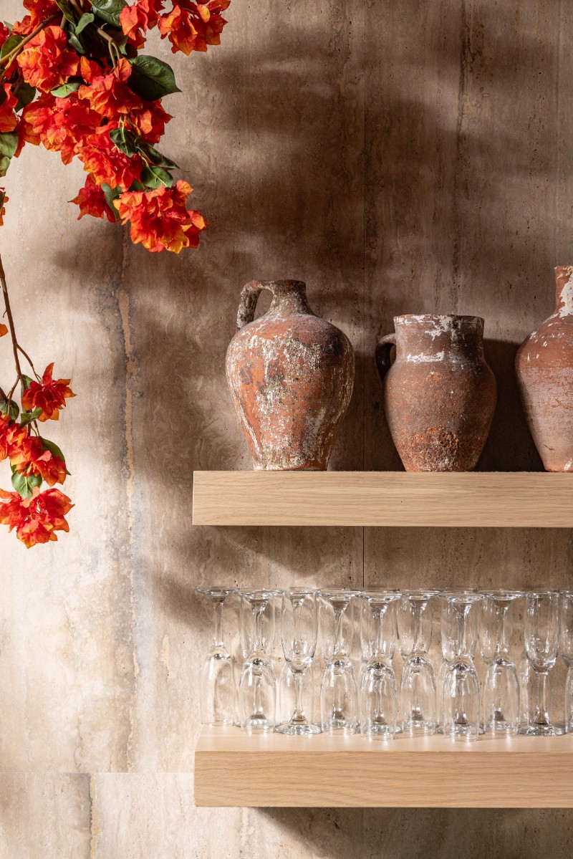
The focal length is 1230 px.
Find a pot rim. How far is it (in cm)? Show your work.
Location: (437, 318)
Opposite edges: (393, 317), (485, 319)
Span in the image = √((485 − 393)² + (319 − 317)²) = 92 px
Actual span ≈ 11.4 cm
Depth = focal length × actual span / span in the image = 1230 × 11.4 / 92 = 152.4 cm
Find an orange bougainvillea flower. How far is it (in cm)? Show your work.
Location: (160, 217)
Opposite edges: (113, 202), (203, 228)
Span in the image = √((203 − 113)² + (228 − 202)²) = 94 px
Actual span ≈ 11.0 cm
Depth = focal length × actual span / span in the image = 1230 × 11.0 / 94 = 143.9 cm
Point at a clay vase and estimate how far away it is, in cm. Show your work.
Location: (289, 378)
Opposite edges: (276, 280), (299, 469)
Span in the image = √((299 − 276)² + (469 − 280)²) = 190 px
Actual span ≈ 23.3 cm
Depth = focal length × actual span / span in the image = 1230 × 23.3 / 190 = 150.8 cm
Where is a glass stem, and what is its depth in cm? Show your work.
Location: (541, 699)
Opposite edges: (541, 671), (541, 724)
Span in the image = 724 − 671 = 53 px
Actual span ≈ 6.8 cm
Depth = focal length × actual span / span in the image = 1230 × 6.8 / 53 = 157.8 cm
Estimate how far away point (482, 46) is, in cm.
168.2
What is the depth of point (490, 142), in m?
1.682
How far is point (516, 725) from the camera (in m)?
1.540
